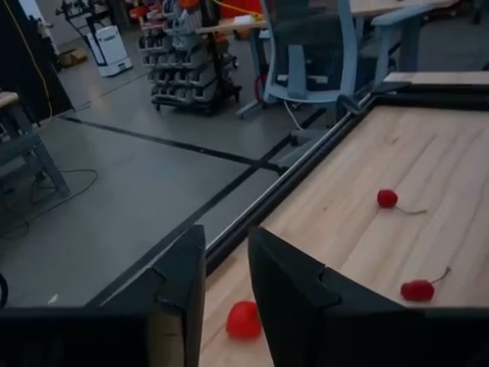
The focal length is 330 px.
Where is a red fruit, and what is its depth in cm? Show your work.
Location: (242, 326)
Edges: (243, 301), (243, 338)
Size in the image = 338 - 301 = 37 px
Actual size ≈ 3.7 cm
Depth = focal length · actual size / size in the image = 330 · 3.7 / 37 = 33.0 cm
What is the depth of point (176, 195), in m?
2.262
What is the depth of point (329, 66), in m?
1.589
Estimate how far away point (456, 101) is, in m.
0.606
